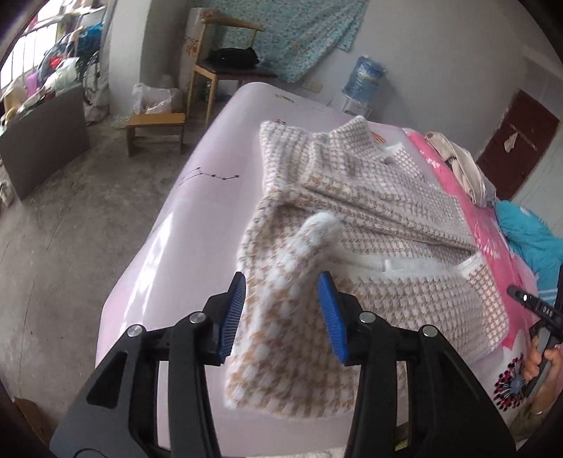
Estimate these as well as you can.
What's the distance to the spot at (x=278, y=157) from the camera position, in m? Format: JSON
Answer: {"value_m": 0.276}
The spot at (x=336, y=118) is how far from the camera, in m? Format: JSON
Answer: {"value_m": 0.573}
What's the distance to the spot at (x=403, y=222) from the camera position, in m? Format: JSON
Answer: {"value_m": 0.264}
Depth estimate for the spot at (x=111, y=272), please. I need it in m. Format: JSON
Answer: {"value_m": 0.552}
